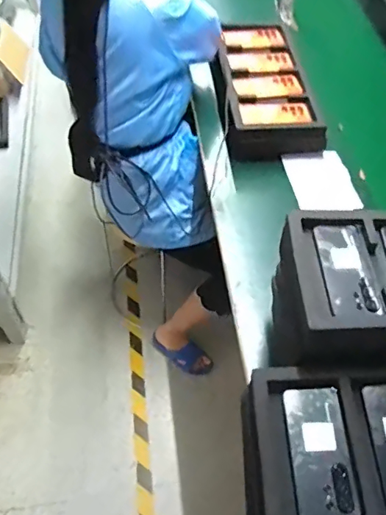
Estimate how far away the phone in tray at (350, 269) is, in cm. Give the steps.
Edges: (339, 224), (361, 312)
Real size ~ 13.5 cm
Size in pixels = sqrt((361 - 339)**2 + (312 - 224)**2) = 91 px
Focal length ~ 480 px
Distance = focal length * real size / size in pixels = 480 * 13.5 / 91 = 71.2 cm
